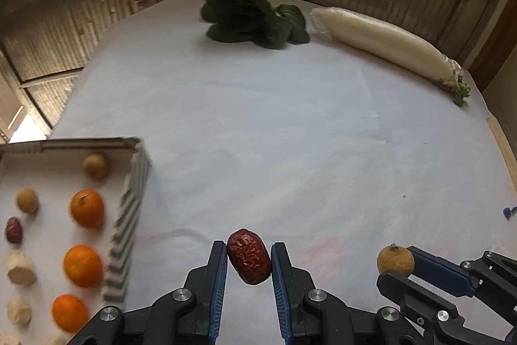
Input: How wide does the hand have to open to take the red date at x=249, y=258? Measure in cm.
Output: roughly 1.8 cm
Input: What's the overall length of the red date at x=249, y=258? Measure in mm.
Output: roughly 28 mm
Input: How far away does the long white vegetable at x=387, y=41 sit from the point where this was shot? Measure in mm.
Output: roughly 292 mm
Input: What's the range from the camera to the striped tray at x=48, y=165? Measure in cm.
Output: roughly 19.5 cm
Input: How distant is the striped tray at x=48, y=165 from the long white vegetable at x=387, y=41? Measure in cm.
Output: roughly 50.4 cm
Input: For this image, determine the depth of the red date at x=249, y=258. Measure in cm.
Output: roughly 11.3 cm
